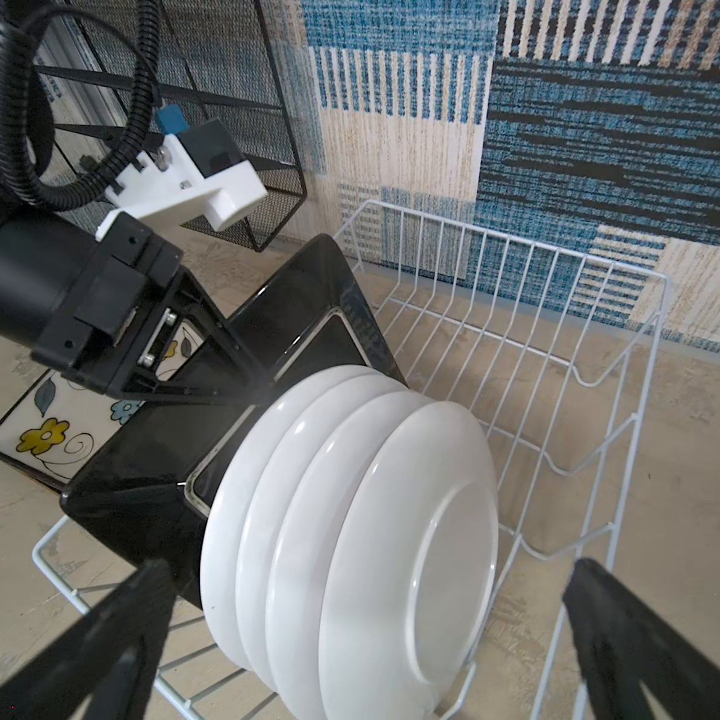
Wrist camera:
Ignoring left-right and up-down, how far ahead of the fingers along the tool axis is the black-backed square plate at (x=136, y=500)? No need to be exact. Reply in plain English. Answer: Estimated 88 mm.
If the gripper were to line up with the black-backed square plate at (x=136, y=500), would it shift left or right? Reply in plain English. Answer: It's left for the black-backed square plate at (x=136, y=500).
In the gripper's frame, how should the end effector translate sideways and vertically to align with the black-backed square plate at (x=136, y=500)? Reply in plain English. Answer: You'd move 112 mm left and 61 mm down.
